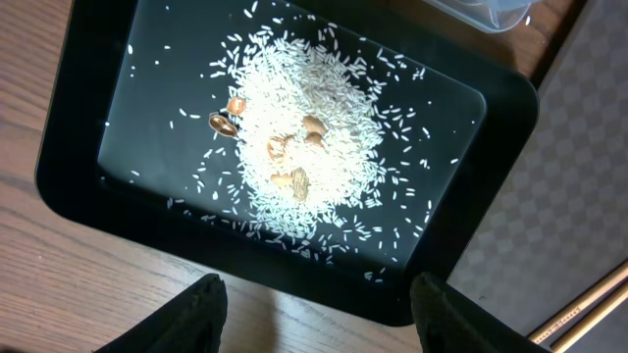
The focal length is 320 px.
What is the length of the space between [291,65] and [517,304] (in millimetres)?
273

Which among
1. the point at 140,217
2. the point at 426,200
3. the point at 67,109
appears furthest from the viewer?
the point at 426,200

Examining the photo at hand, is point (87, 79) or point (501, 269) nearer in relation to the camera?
point (87, 79)

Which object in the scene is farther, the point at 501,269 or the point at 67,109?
the point at 501,269

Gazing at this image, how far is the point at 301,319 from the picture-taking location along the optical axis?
0.271 m

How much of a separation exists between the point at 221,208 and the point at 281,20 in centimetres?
13.9

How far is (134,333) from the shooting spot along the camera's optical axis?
62 mm

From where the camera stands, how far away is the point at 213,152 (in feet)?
0.746

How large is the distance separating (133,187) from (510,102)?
0.269m

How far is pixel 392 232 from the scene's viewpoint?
0.250 m

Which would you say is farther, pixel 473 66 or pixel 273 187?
pixel 273 187

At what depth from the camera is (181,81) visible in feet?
0.704

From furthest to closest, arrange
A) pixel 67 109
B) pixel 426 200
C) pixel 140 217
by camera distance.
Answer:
1. pixel 426 200
2. pixel 140 217
3. pixel 67 109

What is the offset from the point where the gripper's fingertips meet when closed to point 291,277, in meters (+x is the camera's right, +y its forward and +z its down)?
(-0.017, 0.139, 0.040)

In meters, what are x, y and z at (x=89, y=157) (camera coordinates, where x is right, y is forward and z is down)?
(-0.159, 0.221, -0.014)

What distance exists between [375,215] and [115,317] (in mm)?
230

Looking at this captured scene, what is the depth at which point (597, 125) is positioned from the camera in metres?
0.236

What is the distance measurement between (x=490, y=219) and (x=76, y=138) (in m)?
0.304

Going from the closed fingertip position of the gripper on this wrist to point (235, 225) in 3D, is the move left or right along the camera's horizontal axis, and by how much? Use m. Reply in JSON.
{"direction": "left", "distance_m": 0.061}

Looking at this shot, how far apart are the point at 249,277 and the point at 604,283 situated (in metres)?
0.300

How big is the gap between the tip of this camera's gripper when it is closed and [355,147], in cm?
14.8

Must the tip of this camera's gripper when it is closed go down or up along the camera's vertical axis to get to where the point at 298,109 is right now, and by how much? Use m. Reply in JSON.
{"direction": "up", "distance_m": 0.080}

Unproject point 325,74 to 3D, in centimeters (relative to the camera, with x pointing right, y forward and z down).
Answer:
(0.6, 21.6, -7.0)

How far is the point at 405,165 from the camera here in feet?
0.776

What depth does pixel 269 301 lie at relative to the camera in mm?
265

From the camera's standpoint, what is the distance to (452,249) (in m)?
0.226

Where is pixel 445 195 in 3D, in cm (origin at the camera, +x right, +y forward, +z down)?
(9.9, 24.3, 1.4)
